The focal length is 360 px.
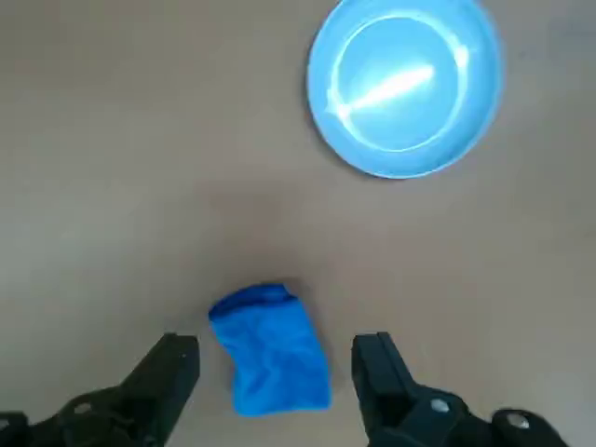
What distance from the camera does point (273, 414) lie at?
17.94 inches

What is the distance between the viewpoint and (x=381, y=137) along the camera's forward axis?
38.9 centimetres

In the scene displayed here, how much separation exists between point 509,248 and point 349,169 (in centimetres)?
21.6

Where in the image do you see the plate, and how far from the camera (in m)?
(402, 85), 0.380 m

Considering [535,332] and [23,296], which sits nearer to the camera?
[23,296]

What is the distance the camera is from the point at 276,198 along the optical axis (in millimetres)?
405

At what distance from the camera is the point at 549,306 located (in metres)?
0.443

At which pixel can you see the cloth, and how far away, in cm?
[269, 345], 40.6 cm

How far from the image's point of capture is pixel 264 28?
37.2cm

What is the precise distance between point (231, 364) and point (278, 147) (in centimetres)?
26.7

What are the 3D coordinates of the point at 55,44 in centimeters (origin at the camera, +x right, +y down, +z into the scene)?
(-25.2, -18.9, 36.7)

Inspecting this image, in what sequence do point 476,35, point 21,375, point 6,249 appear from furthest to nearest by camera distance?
point 21,375, point 6,249, point 476,35

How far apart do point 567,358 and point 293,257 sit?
1.237ft

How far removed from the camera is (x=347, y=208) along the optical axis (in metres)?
0.410

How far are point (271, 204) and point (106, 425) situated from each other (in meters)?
0.330

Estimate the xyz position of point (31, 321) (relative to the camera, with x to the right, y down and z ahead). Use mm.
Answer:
(-319, 112, 423)

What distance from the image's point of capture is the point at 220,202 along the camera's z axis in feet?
1.325

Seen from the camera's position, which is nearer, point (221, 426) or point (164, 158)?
point (164, 158)

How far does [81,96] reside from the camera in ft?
1.239
